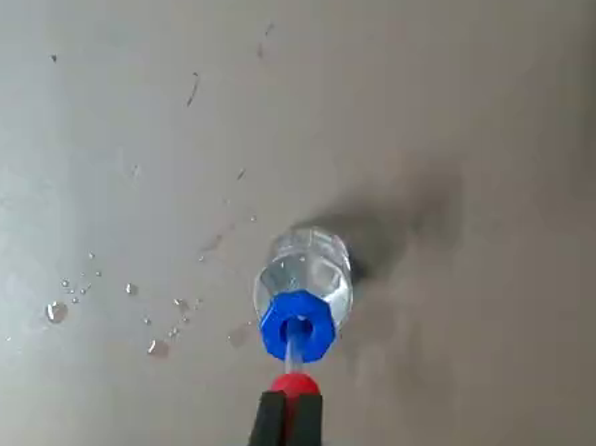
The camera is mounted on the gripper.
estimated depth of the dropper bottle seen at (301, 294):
0.243 m.
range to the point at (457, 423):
0.373 m.
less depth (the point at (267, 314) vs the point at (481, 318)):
The point at (267, 314).
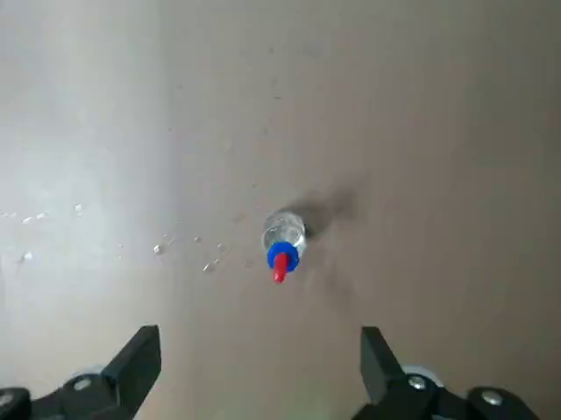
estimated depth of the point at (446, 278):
0.495 m.
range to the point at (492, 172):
0.452 m.
